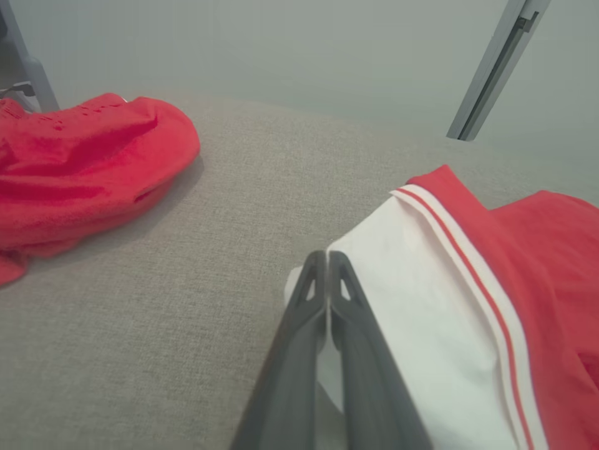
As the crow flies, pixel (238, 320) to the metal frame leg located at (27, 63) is 94 cm.
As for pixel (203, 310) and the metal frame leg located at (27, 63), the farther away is the metal frame leg located at (27, 63).
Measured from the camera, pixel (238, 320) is 17 cm away.
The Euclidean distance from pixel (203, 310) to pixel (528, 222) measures 25 cm.
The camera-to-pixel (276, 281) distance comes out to 19 cm.
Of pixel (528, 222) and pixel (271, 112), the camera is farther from pixel (271, 112).
